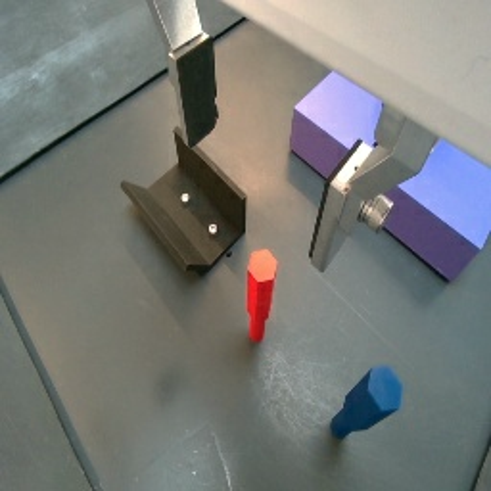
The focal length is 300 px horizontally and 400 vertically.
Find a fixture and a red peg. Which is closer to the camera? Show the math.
Fixture: pixel (188, 213), depth ≈ 36.4 cm
Red peg: pixel (259, 294), depth ≈ 22.9 cm
Comparison: 22.9 < 36.4
Answer: red peg
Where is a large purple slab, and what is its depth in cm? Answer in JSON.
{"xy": [336, 121], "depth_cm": 36.3}
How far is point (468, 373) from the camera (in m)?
0.29
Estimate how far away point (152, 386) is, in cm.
28.3
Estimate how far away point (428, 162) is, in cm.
33.4
